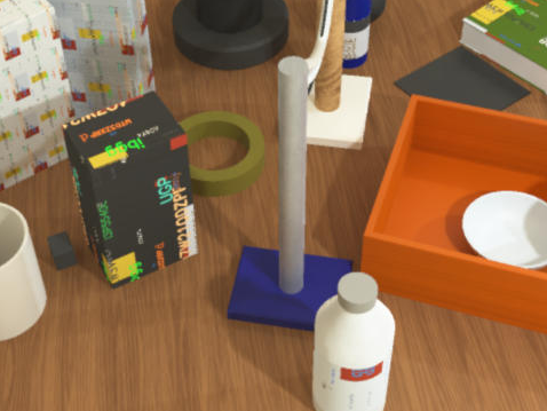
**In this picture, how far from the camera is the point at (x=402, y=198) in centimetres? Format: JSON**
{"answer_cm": 103.4}

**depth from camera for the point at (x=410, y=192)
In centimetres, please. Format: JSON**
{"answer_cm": 104.0}

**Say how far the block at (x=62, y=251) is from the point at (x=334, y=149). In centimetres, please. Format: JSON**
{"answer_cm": 31.8}

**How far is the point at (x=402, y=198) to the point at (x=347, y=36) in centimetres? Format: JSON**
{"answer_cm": 22.1}

